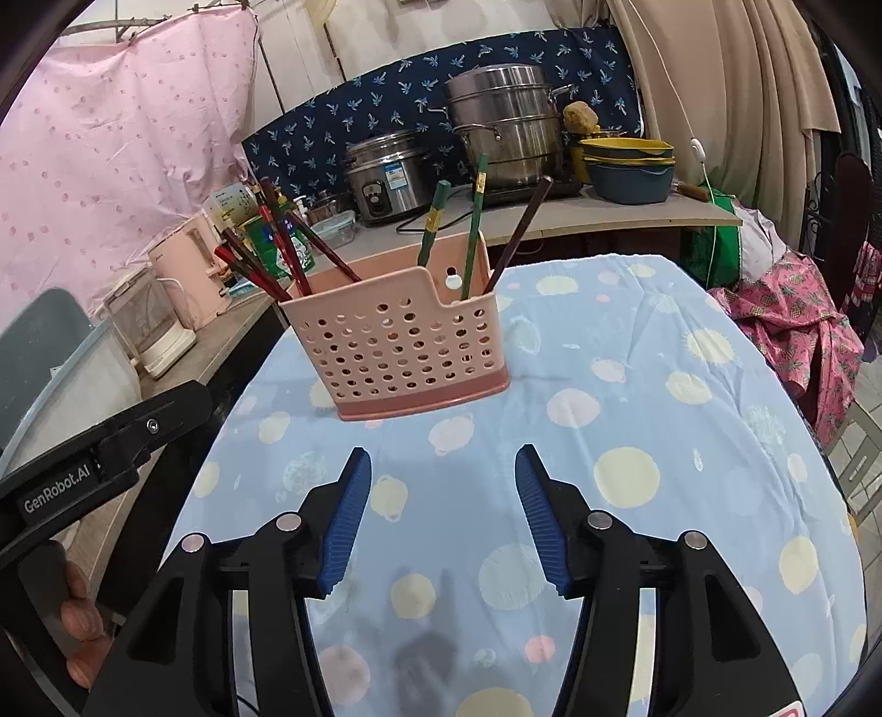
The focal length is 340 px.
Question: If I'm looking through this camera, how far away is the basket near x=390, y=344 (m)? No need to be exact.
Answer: 0.30m

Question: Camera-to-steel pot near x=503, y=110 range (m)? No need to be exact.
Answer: 0.61m

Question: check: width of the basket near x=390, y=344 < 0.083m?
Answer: no

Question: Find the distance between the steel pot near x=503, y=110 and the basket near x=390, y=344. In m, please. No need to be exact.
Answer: 0.68m

